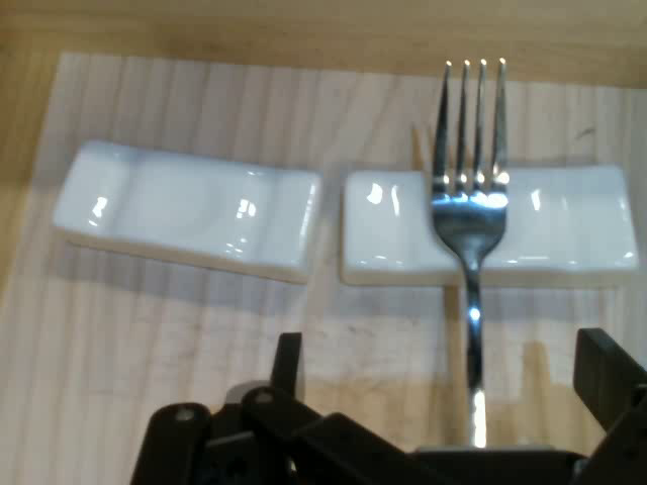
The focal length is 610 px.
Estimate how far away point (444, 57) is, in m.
0.249
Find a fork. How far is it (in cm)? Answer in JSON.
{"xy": [468, 207], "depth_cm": 22.2}
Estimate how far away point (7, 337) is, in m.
0.260
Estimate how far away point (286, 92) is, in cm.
26.9
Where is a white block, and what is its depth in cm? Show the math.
Position in the image: (220, 214)
Edges: (64, 186), (314, 228)
Size in pixels = √((314 − 64)² + (228 − 186)²) = 254 px
Actual size ≈ 10.4 cm
Depth = focal length × actual size ÷ size in pixels = 610 × 10.4 ÷ 254 = 25.0 cm
